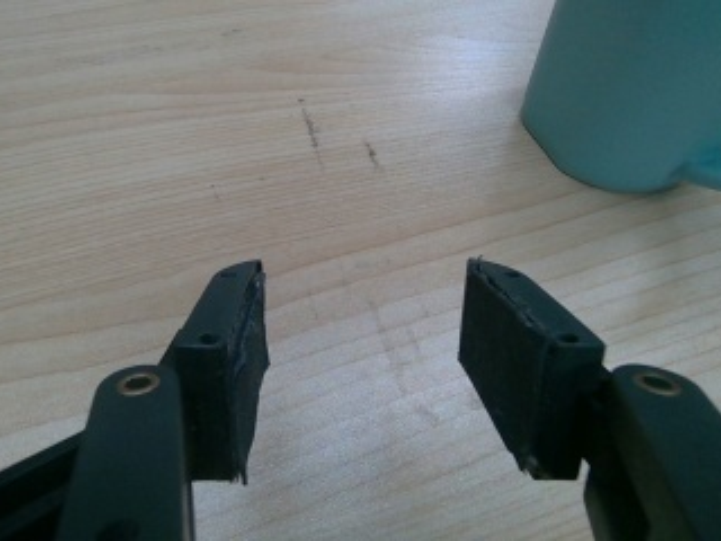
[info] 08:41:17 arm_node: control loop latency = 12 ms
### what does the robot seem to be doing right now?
hovering with its gripper open

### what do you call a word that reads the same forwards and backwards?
a palindrome

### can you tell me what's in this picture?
an open black gripper is over a light wooden surface with a few dark scuffs, and part of a teal mug shows in the top right corner.

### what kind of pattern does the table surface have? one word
woodgrain

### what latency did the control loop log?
12 ms

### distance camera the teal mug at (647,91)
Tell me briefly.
16.4 centimeters or so.

